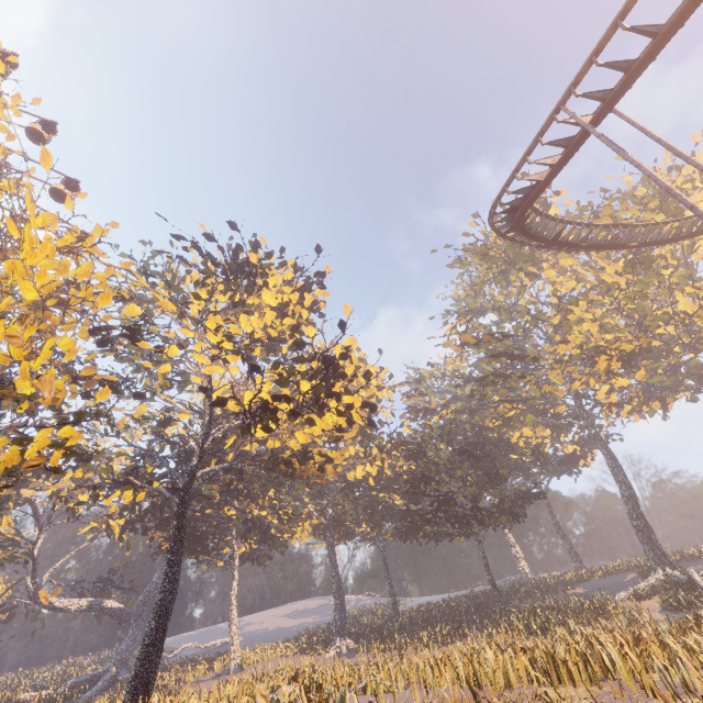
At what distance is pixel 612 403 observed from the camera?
34.0 metres

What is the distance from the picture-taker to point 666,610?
22.5m

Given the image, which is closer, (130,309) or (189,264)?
(130,309)

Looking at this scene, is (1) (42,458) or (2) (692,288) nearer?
(1) (42,458)

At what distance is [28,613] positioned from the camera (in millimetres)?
45500

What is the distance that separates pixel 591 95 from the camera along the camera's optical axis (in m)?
11.5

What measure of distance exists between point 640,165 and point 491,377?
2882 centimetres

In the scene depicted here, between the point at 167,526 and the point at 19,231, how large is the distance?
39.8m

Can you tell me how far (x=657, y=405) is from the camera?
33250mm

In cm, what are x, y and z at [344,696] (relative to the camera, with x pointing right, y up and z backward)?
(-22, -1064, -1083)

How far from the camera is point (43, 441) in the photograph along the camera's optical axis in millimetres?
9172

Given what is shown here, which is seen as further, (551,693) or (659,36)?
(551,693)

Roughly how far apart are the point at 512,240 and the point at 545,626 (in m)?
25.7

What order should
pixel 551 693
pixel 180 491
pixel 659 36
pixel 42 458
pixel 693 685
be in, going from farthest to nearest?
1. pixel 180 491
2. pixel 551 693
3. pixel 659 36
4. pixel 693 685
5. pixel 42 458

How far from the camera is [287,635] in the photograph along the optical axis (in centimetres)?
5428

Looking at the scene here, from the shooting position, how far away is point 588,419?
117 ft

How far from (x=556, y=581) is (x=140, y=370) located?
48030 mm

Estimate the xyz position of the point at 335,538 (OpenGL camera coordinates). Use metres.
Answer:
(-1.98, -23.33, -43.78)

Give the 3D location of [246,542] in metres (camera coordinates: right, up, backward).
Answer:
(-11.14, -20.25, -37.34)

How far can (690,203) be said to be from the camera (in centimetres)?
826

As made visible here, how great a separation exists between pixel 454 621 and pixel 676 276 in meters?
35.2

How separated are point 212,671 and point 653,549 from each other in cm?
4488

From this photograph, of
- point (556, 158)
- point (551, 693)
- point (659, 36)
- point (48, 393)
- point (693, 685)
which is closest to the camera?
point (48, 393)
